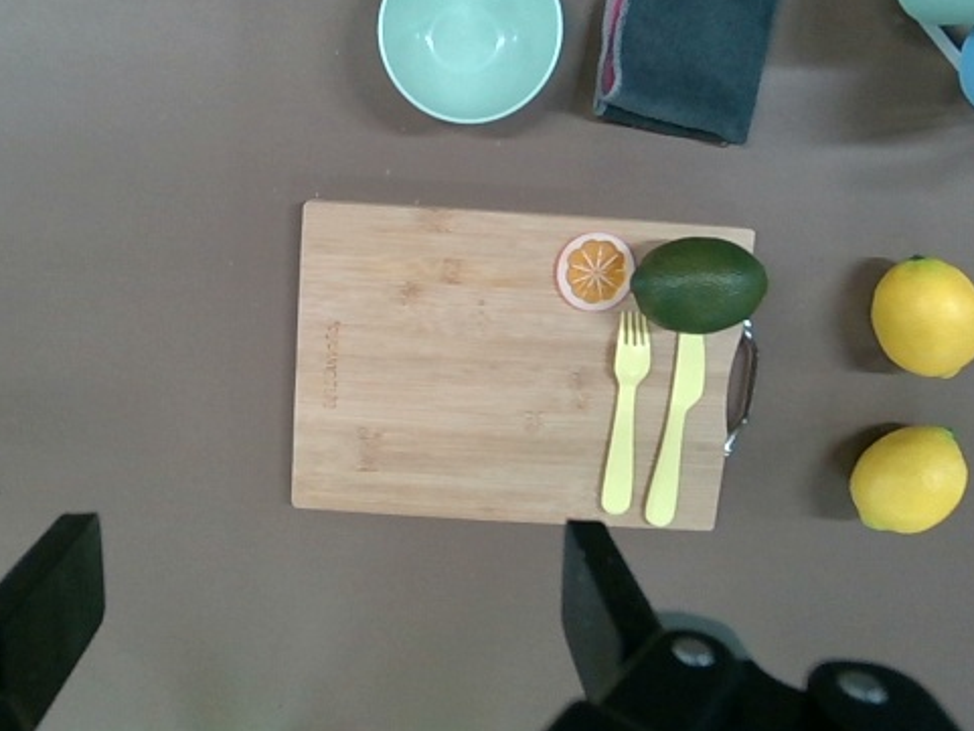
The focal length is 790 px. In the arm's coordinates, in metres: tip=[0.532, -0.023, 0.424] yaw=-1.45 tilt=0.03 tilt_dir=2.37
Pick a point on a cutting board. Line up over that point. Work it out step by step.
Cutting board: at (456, 391)
Going straight down, the gripper lands at: (384, 258)
Offset right in the image ~ 0.053 m
Offset up in the image ~ -0.102 m
Image right, in the arm's axes = (cos(yaw), sin(yaw)) = (cos(-1.45), sin(-1.45)) = (0.121, -0.993)
Image up, in the arm's axes = (-sin(yaw), cos(yaw)) = (0.993, 0.121)
Move = offset right * image right + offset up * image up = 0.053 * (0.121, -0.993) + (-0.102) * (0.993, 0.121) = (-0.095, -0.065) m
Goal = tip + move = (0.532, -0.023) + (-0.095, -0.065) = (0.437, -0.088) m
Length of the move = sqrt((-0.095)**2 + (-0.065)**2) = 0.115 m
Lined up before moving (within 0.02 m)? 0.115 >= 0.02, so no
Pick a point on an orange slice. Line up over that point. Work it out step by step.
Orange slice: at (596, 264)
Going straight down, the gripper lands at: (384, 258)
Offset right in the image ~ 0.153 m
Offset up in the image ~ -0.006 m
Image right, in the arm's axes = (cos(yaw), sin(yaw)) = (cos(-1.45), sin(-1.45)) = (0.121, -0.993)
Image up, in the arm's axes = (-sin(yaw), cos(yaw)) = (0.993, 0.121)
Move = offset right * image right + offset up * image up = 0.153 * (0.121, -0.993) + (-0.006) * (0.993, 0.121) = (0.013, -0.153) m
Goal = tip + move = (0.532, -0.023) + (0.013, -0.153) = (0.545, -0.176) m
Length of the move = sqrt(0.013**2 + (-0.153)**2) = 0.154 m
Lined up before moving (within 0.02 m)? 0.154 >= 0.02, so no
